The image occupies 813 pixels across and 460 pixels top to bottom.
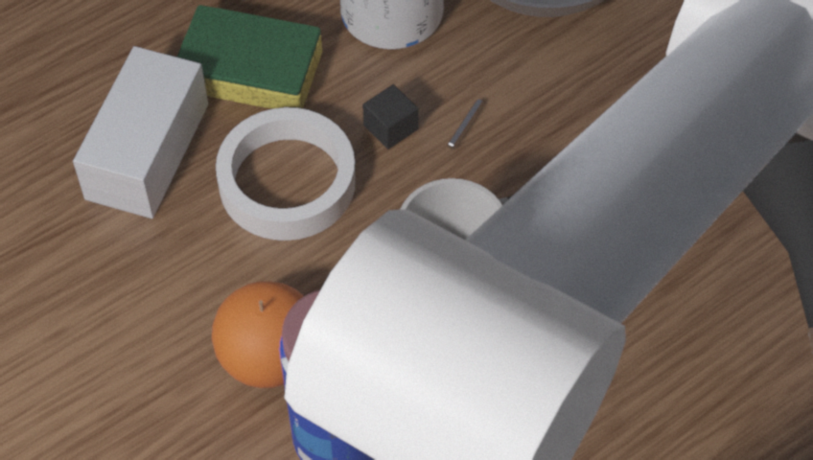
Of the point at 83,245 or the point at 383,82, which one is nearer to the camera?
the point at 83,245

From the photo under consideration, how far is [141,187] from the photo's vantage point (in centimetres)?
113.2

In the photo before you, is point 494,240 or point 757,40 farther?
point 757,40

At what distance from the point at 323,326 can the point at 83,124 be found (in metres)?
0.697

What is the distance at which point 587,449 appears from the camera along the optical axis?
1069 mm

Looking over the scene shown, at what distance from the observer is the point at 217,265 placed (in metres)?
1.144

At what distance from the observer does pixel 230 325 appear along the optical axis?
3.452ft

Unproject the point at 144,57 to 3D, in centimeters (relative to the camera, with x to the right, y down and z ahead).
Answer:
(-18.7, -12.4, 118.0)

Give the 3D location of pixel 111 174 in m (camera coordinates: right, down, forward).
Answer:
(-0.202, -0.038, 1.131)

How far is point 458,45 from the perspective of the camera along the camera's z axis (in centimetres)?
124.7

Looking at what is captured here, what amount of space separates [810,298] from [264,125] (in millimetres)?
413

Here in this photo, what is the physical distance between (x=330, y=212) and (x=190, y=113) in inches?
5.09

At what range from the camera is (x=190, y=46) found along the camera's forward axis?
121.1 centimetres

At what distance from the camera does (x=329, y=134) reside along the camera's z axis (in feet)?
3.851

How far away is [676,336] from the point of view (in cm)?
111.3

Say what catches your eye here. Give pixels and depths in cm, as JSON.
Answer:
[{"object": "block", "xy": [390, 116], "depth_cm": 117.6}]

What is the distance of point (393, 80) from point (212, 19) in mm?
142

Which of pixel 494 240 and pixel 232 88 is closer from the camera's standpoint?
pixel 494 240
